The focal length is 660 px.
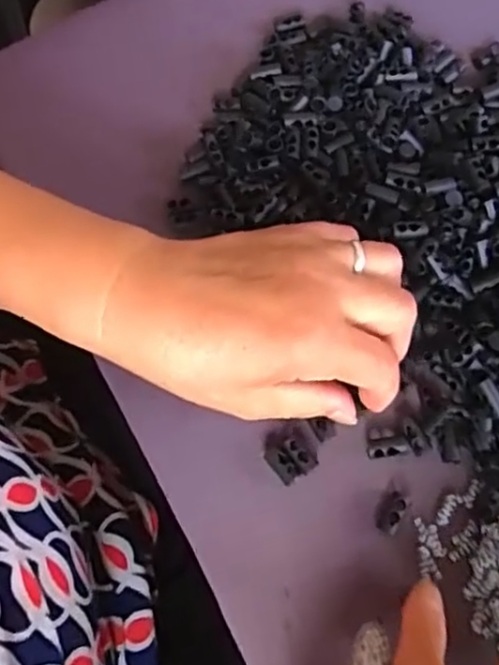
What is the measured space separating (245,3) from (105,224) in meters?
0.196

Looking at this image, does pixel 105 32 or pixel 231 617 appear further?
pixel 105 32

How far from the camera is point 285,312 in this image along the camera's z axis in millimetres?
256

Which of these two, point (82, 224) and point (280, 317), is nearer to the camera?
point (280, 317)

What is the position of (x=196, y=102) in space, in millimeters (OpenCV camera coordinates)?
(-32, -140, 386)

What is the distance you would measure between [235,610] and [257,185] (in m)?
0.206

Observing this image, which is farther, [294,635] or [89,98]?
[89,98]

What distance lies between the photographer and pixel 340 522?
0.314 metres

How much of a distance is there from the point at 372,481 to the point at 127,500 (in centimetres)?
16.7

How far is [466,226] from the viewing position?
32.0 cm

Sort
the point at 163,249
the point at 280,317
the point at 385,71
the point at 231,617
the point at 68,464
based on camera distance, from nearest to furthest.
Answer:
the point at 280,317 < the point at 163,249 < the point at 231,617 < the point at 385,71 < the point at 68,464

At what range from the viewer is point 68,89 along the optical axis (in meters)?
0.403

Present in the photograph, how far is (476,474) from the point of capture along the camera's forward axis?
30.9cm

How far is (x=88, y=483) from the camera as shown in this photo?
396 millimetres

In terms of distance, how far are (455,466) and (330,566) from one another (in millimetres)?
72

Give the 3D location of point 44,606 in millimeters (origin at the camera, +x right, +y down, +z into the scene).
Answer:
(-85, 112, 301)

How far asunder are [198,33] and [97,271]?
0.203 meters

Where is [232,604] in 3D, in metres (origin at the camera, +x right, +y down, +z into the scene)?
(-0.007, 0.119, 0.315)

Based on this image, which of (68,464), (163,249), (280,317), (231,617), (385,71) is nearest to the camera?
(280,317)

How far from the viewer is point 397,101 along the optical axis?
351 mm

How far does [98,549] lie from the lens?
384mm

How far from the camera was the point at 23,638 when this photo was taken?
0.287m

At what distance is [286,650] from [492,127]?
0.274 metres
